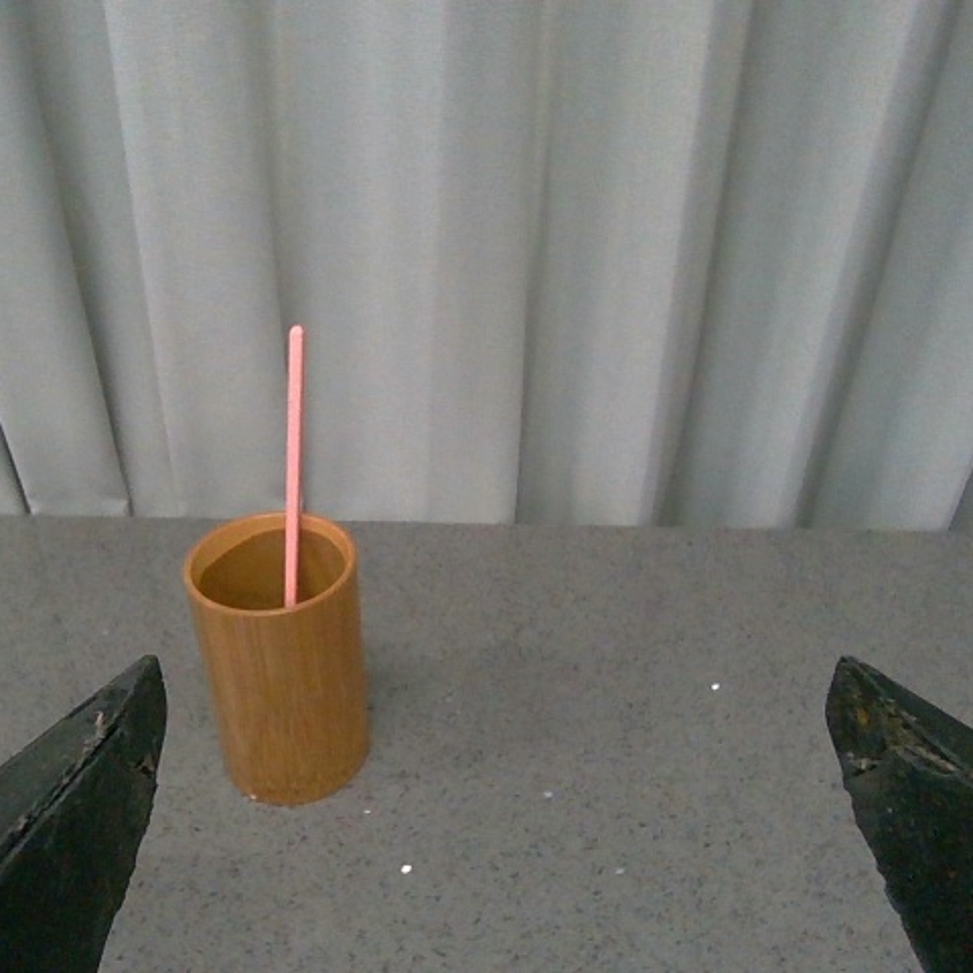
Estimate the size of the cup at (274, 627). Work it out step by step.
Real size ≈ 15.1 cm
Edge pixels: (266, 513), (288, 804)
Size in the image = √((288 − 266)² + (804 − 513)²) = 292 px
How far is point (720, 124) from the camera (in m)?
0.52
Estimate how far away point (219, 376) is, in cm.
58.0
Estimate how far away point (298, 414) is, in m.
0.41
